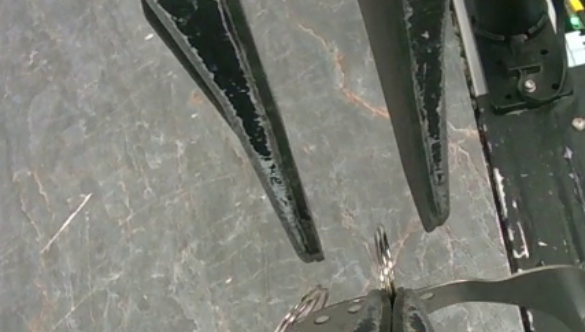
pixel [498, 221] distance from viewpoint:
0.443 m.
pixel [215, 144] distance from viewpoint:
0.585 m.
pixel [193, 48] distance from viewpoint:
0.108 m.
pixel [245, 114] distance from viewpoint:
0.113 m.
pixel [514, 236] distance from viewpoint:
0.427 m.
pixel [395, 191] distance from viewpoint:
0.487 m.
